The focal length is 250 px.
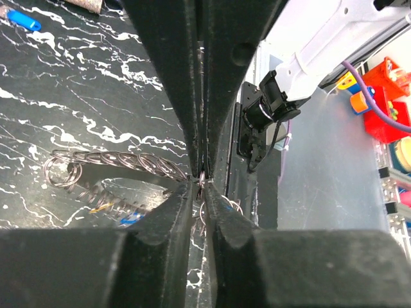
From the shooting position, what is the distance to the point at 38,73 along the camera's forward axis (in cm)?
39.7

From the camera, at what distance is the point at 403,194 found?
752mm

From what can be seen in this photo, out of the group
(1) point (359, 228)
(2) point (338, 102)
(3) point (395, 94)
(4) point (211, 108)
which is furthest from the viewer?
(3) point (395, 94)

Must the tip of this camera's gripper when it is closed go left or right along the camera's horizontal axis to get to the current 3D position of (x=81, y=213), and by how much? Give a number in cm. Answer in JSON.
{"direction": "left", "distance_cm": 16.7}

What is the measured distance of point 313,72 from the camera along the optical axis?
0.380 m

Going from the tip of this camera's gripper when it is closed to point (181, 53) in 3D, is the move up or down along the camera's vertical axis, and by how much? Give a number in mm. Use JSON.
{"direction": "up", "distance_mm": 54}

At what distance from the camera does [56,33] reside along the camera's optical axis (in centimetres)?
43.7

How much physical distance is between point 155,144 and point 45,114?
0.175 metres

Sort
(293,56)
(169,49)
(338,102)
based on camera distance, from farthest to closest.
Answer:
(338,102) → (293,56) → (169,49)

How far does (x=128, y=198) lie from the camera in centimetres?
39.1

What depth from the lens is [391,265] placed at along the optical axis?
3.1cm

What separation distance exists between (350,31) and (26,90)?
45.9cm

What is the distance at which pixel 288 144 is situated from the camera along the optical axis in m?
0.601

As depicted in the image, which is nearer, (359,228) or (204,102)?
(204,102)

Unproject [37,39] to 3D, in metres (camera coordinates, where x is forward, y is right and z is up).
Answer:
(0.417, -0.274, 0.196)

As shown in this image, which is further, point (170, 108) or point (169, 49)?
point (170, 108)

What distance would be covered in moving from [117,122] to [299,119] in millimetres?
466

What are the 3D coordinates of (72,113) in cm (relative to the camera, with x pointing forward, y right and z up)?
(39.9, -20.4, 6.8)

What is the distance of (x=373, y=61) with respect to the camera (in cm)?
256.7

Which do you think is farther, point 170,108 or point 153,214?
point 170,108

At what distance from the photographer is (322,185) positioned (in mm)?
609

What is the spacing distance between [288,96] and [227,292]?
1.352ft

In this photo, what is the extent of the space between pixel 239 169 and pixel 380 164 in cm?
53.6

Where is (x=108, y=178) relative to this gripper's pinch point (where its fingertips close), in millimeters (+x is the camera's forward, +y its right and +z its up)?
(239, -140, -17)

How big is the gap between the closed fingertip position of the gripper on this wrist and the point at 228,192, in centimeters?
34.1

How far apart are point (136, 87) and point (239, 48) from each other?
16.40 inches

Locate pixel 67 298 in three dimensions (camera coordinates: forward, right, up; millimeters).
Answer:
(29, -15, -16)
